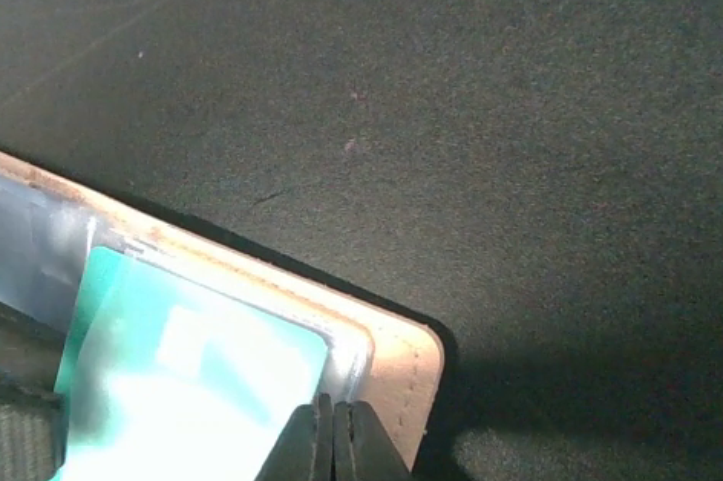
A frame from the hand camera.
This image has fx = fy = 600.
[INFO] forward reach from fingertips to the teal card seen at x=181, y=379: 0.012 meters.
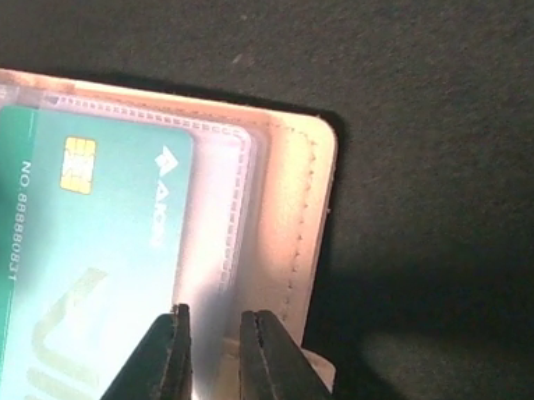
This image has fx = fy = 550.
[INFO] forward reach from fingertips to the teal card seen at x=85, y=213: 0.020 meters.
